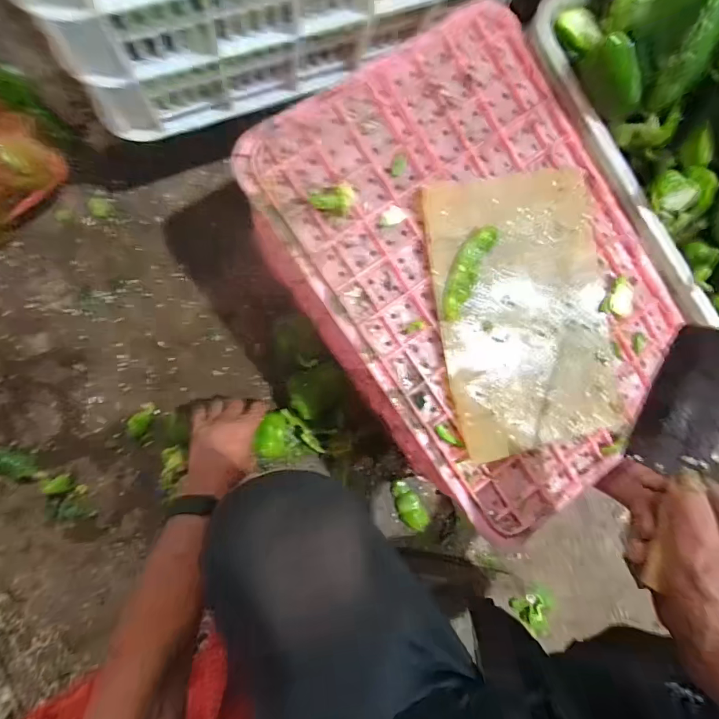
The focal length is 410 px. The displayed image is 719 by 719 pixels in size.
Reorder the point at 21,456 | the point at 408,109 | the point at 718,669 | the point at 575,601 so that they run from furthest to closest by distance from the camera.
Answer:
the point at 575,601 > the point at 21,456 > the point at 408,109 > the point at 718,669

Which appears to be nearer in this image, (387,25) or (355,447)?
(387,25)

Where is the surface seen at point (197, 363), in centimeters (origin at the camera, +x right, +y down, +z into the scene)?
(-25.7, 0.8, 65.1)

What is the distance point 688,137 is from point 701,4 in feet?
0.392

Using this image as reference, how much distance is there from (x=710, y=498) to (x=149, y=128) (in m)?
0.631

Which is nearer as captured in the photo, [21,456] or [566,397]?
[566,397]

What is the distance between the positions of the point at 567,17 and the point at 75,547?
3.092 ft

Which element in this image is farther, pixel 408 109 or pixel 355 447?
pixel 355 447

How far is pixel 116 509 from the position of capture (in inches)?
24.87

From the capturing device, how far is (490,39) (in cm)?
43.0

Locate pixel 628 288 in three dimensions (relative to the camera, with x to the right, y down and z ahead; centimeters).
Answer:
(30.5, -8.0, 45.8)

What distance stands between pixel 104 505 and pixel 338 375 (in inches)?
16.07

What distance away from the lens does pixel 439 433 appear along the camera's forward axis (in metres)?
0.432

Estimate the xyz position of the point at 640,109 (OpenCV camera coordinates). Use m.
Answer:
(0.290, -0.258, 0.418)

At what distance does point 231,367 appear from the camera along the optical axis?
66.3 centimetres

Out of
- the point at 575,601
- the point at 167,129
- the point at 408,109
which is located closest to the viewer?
the point at 408,109

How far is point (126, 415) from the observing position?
62.4 cm

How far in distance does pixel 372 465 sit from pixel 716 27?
64.8 centimetres

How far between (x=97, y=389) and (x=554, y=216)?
663 millimetres

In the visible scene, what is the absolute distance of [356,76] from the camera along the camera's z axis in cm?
41.1

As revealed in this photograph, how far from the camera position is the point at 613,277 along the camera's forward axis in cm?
45.6

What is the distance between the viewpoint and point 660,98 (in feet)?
1.323

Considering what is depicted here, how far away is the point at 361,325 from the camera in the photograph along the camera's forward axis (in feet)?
1.372
